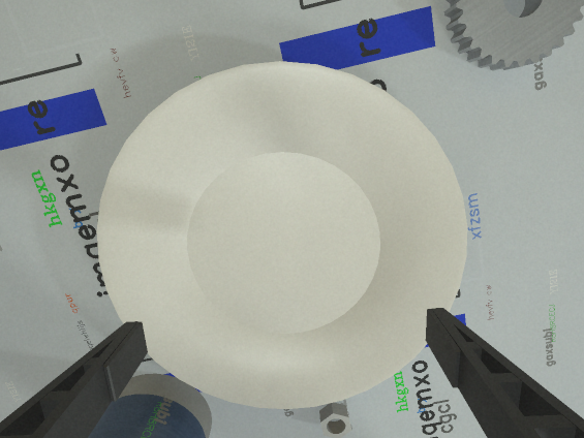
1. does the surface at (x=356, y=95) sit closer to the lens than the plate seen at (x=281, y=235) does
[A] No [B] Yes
[B]
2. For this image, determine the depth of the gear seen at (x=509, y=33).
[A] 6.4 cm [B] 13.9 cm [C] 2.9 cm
[B]
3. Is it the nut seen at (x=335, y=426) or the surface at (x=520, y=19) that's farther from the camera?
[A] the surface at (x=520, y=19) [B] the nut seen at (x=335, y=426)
[B]
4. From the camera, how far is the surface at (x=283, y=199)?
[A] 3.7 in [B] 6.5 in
[B]
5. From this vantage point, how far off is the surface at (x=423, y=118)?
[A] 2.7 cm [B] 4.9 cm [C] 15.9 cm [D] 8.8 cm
[C]
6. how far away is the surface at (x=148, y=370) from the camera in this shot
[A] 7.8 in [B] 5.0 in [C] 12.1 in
[A]
